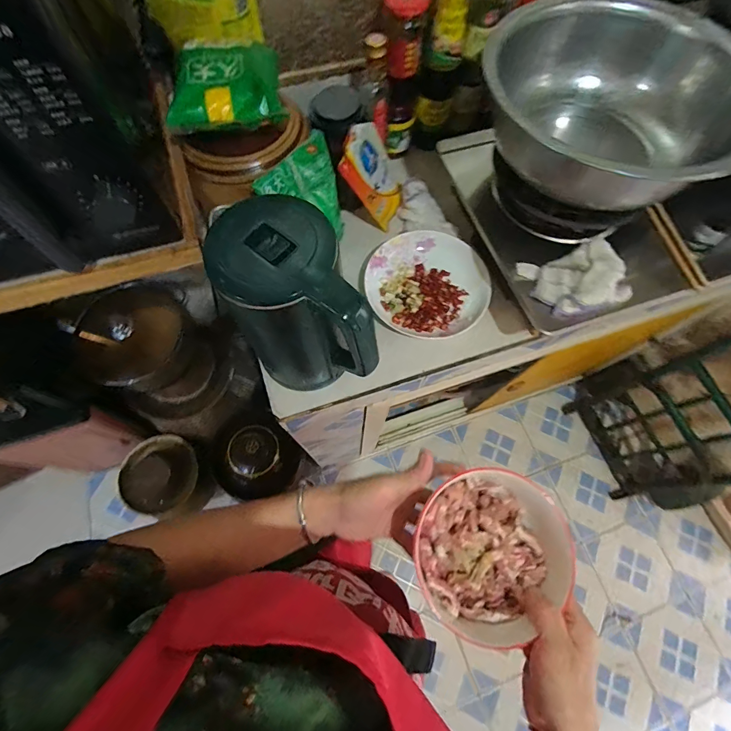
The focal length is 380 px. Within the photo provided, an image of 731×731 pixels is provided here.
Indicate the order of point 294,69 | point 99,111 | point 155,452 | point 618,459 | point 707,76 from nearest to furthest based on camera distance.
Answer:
point 99,111
point 707,76
point 294,69
point 155,452
point 618,459

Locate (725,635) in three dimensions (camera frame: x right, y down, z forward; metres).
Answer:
(1.096, 0.822, 1.149)

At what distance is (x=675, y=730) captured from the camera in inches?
42.16

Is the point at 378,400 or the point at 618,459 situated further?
the point at 618,459

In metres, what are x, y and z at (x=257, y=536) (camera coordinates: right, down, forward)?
(-0.103, 0.162, 0.359)

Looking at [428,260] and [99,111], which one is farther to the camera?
[428,260]

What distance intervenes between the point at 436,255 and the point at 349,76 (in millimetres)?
333

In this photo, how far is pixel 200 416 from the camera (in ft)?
3.422

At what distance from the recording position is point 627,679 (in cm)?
110.8

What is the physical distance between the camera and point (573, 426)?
54.08 inches

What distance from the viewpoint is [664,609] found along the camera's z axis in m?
1.169

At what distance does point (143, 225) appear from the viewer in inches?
15.98

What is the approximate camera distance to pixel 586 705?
11.45 inches

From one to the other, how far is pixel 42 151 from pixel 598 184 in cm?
60.9

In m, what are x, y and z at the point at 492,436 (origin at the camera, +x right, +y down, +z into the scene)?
(0.448, 0.252, 1.335)

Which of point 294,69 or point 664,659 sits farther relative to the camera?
point 664,659

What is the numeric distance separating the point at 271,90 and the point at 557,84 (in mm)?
401

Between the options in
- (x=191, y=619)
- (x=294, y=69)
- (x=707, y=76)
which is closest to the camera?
(x=191, y=619)

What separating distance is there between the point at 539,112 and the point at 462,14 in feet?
0.622

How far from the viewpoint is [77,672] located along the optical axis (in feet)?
0.579

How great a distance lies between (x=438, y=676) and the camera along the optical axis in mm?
1115

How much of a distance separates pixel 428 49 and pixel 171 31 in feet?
1.237

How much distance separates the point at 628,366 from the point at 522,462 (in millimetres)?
495
